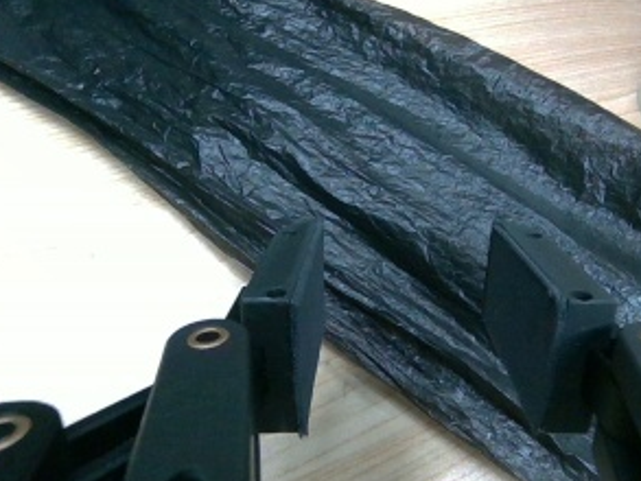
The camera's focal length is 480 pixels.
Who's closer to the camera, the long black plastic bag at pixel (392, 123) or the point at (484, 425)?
Looks like the point at (484, 425).
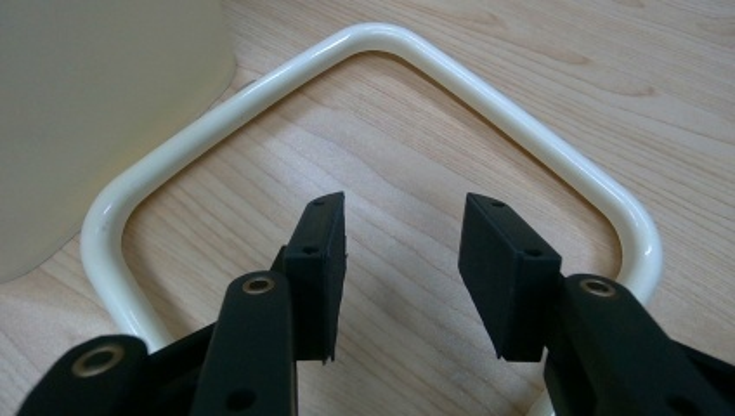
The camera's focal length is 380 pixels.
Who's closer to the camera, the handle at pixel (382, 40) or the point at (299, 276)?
Looks like the point at (299, 276).
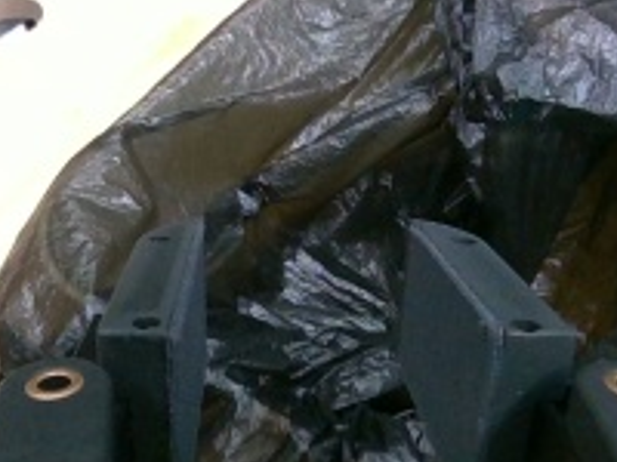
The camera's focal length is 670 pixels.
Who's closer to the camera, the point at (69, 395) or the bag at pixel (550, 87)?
Looks like the point at (69, 395).
